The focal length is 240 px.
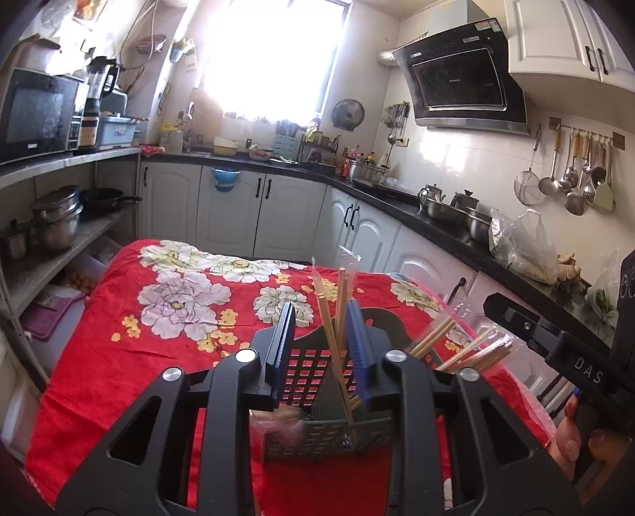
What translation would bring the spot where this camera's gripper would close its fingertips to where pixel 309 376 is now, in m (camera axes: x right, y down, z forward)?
(-0.007, 0.084, 0.085)

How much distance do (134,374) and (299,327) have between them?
0.864 ft

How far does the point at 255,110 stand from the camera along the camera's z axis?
1779mm

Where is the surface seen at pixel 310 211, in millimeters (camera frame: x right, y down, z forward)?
(-42, -283, 1643)

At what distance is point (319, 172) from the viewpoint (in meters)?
1.818

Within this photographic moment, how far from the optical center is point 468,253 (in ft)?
1.866

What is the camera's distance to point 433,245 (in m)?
0.726

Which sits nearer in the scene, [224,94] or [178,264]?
[178,264]

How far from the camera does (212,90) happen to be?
158.6 cm

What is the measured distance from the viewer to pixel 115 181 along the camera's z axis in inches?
44.24

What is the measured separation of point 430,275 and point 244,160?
1416mm

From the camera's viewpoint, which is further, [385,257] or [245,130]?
[245,130]

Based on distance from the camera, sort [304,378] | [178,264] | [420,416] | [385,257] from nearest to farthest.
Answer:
1. [420,416]
2. [304,378]
3. [178,264]
4. [385,257]

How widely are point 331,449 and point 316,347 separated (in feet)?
0.375

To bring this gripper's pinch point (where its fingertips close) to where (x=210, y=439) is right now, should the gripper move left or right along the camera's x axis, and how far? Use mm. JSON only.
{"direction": "left", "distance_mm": 25}

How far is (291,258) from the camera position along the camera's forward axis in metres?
1.770

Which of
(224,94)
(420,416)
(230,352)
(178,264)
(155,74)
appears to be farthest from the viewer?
(224,94)

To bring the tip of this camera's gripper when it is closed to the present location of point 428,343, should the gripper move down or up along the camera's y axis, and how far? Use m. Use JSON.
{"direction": "down", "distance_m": 0.034}

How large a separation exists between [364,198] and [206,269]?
84.4cm

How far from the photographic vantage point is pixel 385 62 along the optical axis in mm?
1715

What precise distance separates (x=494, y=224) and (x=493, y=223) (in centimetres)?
1.0

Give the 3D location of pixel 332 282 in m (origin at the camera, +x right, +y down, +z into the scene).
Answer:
(0.034, 0.064, 0.544)

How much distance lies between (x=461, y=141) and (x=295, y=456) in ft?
5.216

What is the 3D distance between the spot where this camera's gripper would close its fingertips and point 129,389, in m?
0.257

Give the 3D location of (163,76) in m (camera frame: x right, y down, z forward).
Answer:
(-1.140, -1.310, 1.179)

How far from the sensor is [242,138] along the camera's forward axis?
1.800m

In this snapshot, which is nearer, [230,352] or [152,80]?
[230,352]
